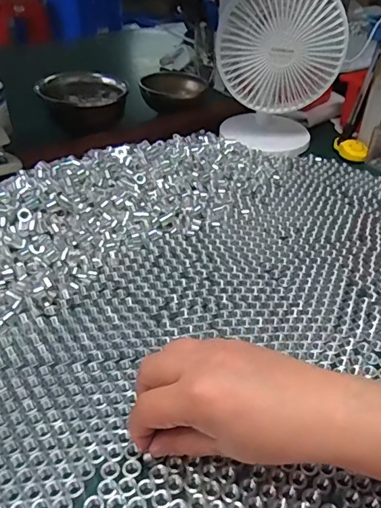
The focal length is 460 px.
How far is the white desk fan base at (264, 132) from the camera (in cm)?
68.6
